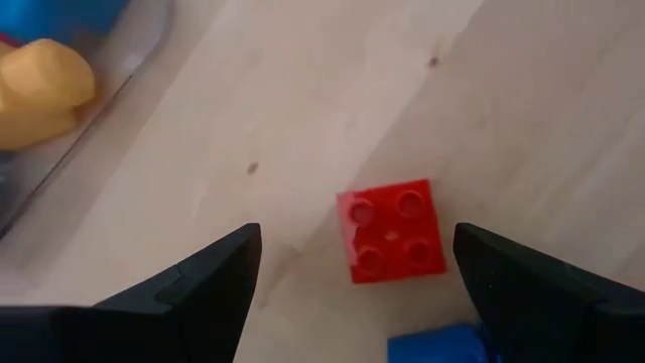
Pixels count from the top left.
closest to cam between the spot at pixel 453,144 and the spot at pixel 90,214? spot at pixel 453,144
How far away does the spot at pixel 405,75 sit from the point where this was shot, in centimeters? 13.0
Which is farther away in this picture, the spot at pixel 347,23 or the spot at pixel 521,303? spot at pixel 347,23
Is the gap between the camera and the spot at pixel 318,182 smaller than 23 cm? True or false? true
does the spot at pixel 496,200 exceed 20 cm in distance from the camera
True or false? false
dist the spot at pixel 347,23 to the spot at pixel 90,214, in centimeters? 14.9
